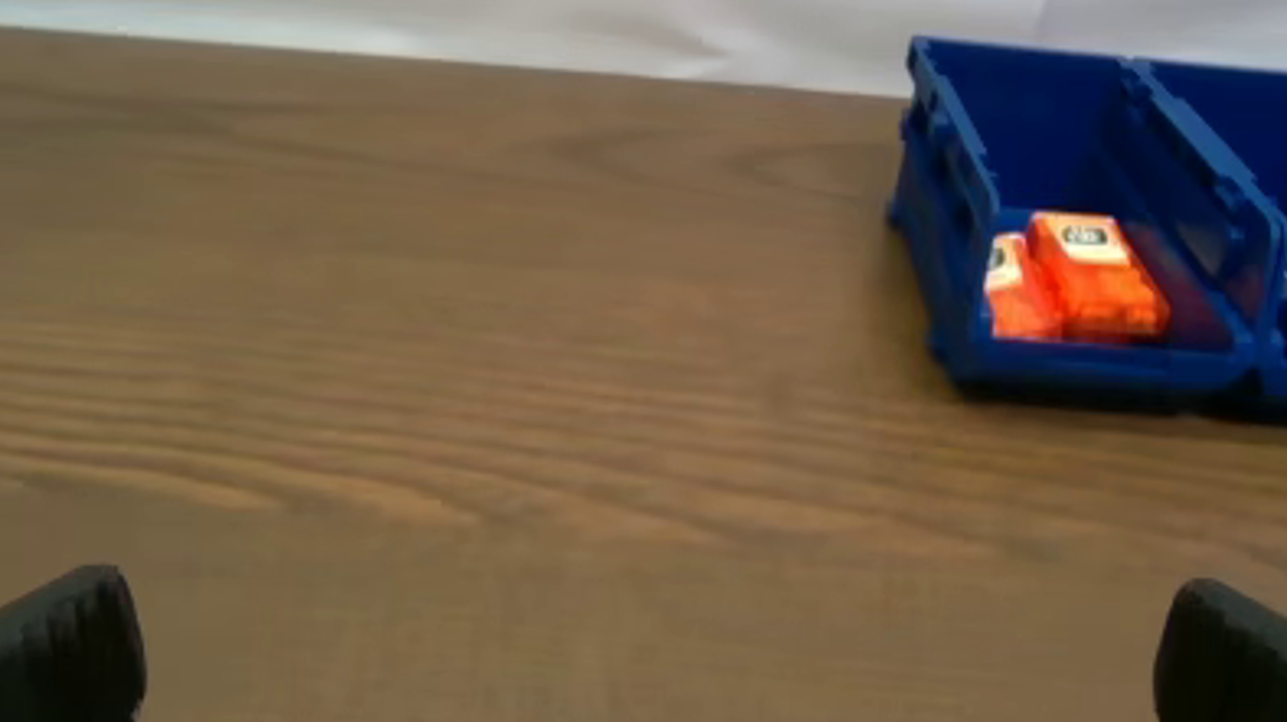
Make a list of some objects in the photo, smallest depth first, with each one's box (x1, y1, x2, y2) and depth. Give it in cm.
- orange packet: [1029, 212, 1169, 343], 39.2 cm
- orange packet: [983, 232, 1062, 340], 40.8 cm
- blue plastic bin: [888, 39, 1280, 402], 49.1 cm

